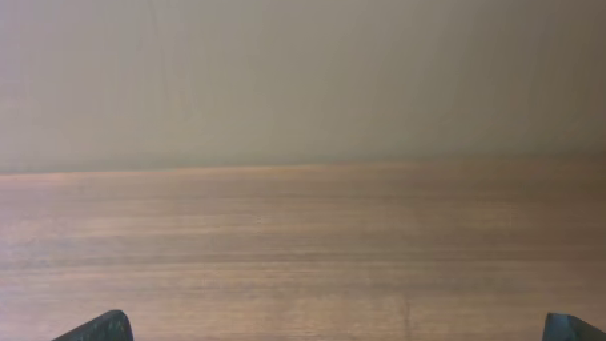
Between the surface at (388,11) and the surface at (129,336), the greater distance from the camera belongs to the surface at (388,11).
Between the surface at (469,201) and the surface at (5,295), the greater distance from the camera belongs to the surface at (469,201).
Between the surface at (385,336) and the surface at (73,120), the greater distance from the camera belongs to the surface at (73,120).
